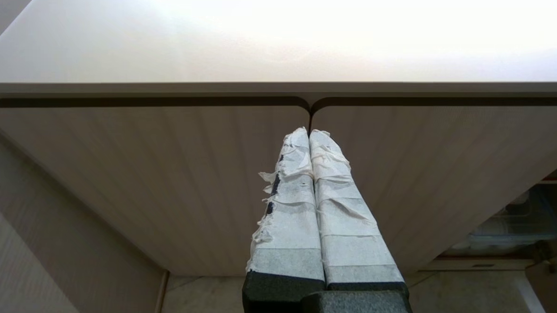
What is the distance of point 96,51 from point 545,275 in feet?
4.384

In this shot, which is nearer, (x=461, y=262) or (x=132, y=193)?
(x=132, y=193)

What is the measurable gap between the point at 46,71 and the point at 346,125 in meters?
0.375

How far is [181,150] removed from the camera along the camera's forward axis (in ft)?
1.492

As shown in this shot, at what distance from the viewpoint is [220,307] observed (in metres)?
1.052

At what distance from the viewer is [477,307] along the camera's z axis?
1032 millimetres

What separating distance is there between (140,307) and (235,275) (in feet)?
1.032

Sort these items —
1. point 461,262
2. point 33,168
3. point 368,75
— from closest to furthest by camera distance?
point 368,75 < point 33,168 < point 461,262

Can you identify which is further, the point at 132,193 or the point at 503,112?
the point at 132,193

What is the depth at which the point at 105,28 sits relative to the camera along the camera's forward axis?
1.347ft

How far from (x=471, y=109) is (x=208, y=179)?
40.0 centimetres

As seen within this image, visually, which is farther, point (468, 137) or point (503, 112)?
point (468, 137)

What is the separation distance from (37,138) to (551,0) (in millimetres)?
791

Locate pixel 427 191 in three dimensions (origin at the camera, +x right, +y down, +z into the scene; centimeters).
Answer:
(27.5, 6.5, 55.7)

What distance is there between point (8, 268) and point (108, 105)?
36.0 cm

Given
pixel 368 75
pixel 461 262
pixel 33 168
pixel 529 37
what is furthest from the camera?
pixel 461 262

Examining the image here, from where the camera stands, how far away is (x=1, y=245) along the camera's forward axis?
49.1 cm

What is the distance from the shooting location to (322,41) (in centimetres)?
39.2

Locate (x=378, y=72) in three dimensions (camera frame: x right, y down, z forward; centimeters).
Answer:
(11.7, -9.8, 35.5)

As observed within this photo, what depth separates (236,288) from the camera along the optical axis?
42.62 inches

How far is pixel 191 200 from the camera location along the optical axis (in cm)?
59.1

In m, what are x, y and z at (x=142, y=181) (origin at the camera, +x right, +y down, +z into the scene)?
(-0.235, 0.043, 0.532)

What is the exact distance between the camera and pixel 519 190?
54.7 cm
